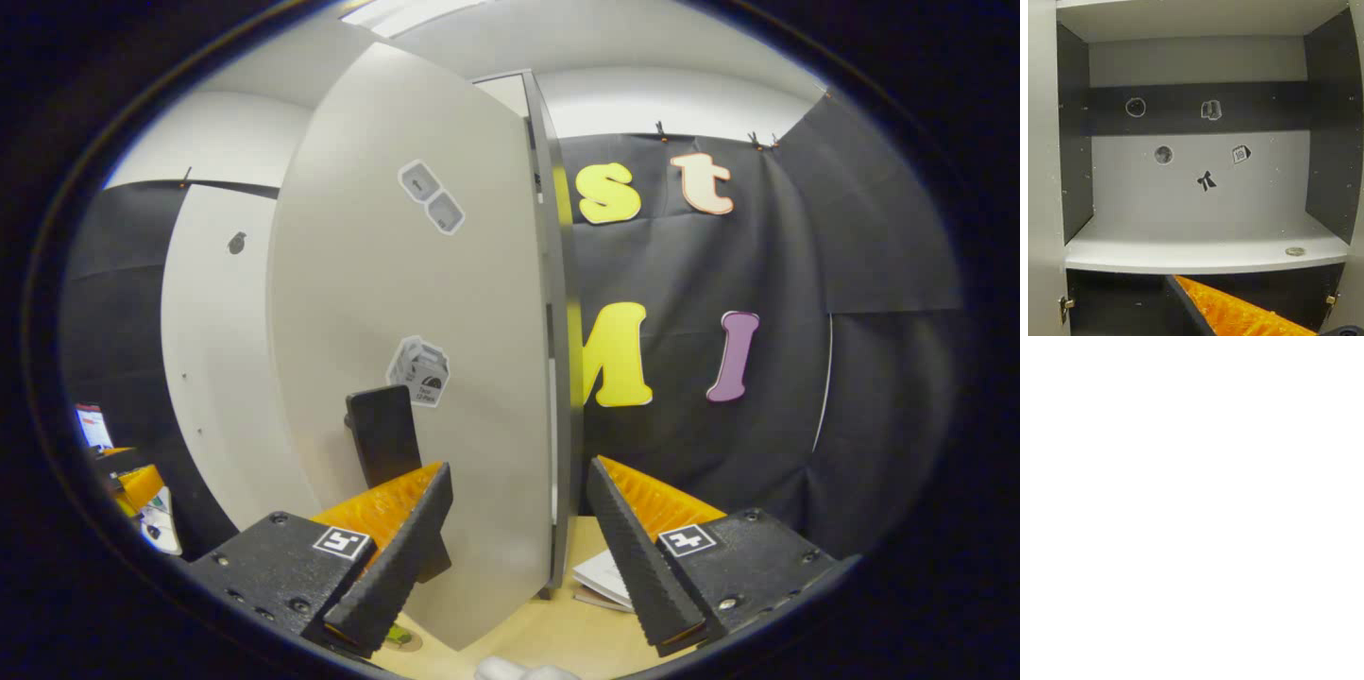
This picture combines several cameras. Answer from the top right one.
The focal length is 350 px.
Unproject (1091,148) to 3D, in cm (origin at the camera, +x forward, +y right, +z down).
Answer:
(73.4, -23.1, -4.6)

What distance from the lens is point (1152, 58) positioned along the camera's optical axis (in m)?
0.715

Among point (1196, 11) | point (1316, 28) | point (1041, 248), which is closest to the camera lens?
point (1041, 248)

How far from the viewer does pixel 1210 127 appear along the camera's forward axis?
0.750 metres

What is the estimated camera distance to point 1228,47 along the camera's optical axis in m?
0.725

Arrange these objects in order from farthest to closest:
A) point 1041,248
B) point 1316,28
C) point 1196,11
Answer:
point 1316,28, point 1196,11, point 1041,248

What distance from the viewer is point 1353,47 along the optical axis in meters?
0.497

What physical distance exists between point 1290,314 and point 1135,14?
708 millimetres

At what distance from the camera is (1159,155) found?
75.1cm

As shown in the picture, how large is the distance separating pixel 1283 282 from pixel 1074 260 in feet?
1.553

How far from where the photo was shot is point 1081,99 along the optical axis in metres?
0.645

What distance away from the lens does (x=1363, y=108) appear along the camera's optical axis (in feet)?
1.635

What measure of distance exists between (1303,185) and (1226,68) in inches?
13.80

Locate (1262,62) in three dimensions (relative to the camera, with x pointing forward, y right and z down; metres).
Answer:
(0.737, 0.161, -0.258)

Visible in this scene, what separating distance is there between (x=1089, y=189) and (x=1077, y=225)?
4.23 inches

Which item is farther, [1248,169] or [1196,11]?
[1248,169]

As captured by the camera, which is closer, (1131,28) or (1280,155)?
(1131,28)

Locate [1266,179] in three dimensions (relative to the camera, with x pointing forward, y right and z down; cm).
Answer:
(78.0, 16.3, 3.1)

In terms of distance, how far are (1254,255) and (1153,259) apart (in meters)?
0.170

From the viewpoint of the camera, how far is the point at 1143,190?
0.761 metres

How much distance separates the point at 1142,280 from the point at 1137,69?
0.561 meters

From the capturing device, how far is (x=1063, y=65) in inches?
21.02
